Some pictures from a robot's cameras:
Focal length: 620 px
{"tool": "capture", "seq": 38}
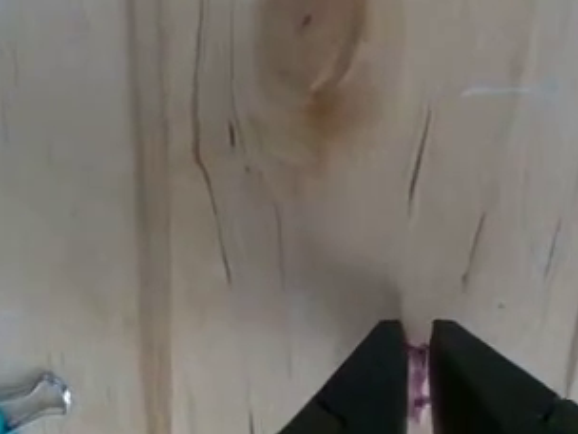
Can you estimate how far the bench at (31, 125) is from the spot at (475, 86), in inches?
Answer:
My estimate is 3.0 in.
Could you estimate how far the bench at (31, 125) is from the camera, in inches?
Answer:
I'd say 4.4 in.
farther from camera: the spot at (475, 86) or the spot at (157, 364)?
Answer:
Looks like the spot at (157, 364).
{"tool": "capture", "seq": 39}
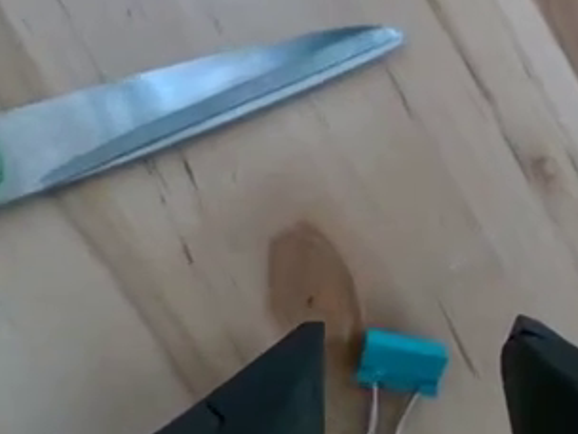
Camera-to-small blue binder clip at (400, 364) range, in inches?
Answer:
Depth: 4.4 in.
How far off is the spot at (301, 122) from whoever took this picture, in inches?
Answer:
I'd say 4.6 in.
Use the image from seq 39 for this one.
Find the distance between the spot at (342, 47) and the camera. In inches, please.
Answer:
4.5 in, roughly.
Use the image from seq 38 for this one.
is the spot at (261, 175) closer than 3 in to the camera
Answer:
No.
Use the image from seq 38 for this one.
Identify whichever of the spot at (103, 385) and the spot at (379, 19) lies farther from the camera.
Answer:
I think the spot at (103, 385).
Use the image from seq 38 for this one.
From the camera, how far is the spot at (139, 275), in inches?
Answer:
About 4.7 in.
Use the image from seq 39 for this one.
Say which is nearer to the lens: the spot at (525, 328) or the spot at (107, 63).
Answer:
The spot at (525, 328) is closest.
